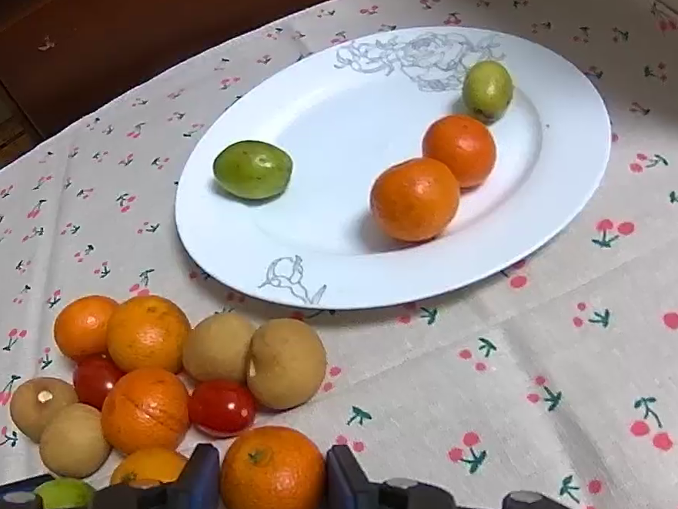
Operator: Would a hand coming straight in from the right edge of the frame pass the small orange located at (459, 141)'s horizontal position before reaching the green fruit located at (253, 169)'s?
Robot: yes
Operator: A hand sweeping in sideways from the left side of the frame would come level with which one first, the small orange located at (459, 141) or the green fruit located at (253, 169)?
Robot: the green fruit
